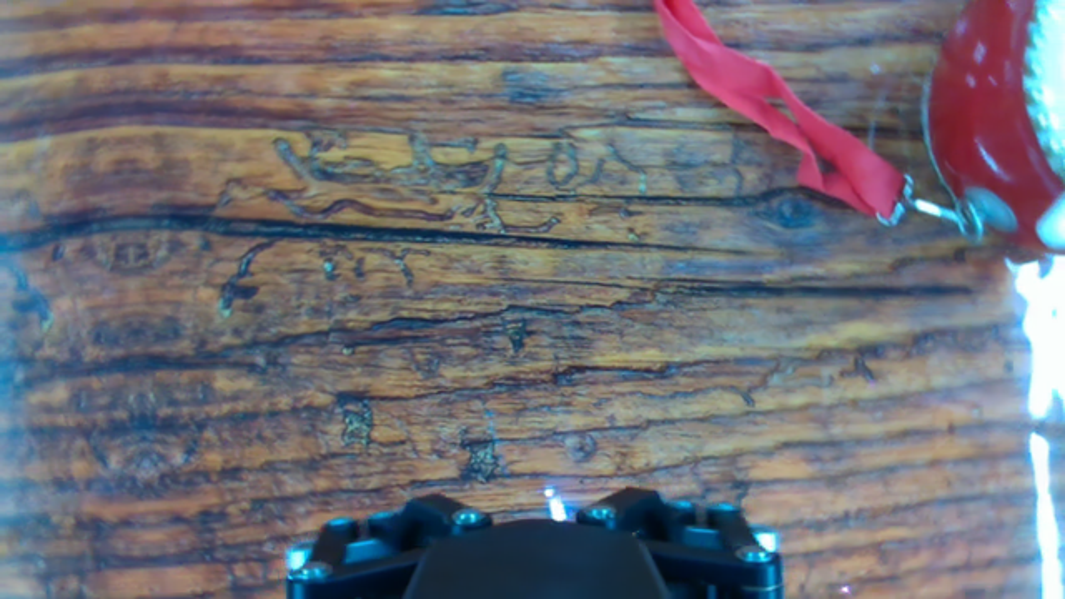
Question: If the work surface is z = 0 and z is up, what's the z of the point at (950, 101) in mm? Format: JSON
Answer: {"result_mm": 53}

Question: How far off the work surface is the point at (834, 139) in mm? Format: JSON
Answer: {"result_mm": 21}

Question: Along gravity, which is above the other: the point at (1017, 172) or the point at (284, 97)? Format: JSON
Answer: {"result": "point at (1017, 172)"}

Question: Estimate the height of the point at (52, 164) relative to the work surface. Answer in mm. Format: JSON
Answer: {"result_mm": 0}

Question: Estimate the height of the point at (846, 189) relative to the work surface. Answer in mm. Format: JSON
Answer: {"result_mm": 15}

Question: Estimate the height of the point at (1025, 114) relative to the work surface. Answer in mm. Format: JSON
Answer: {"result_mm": 101}

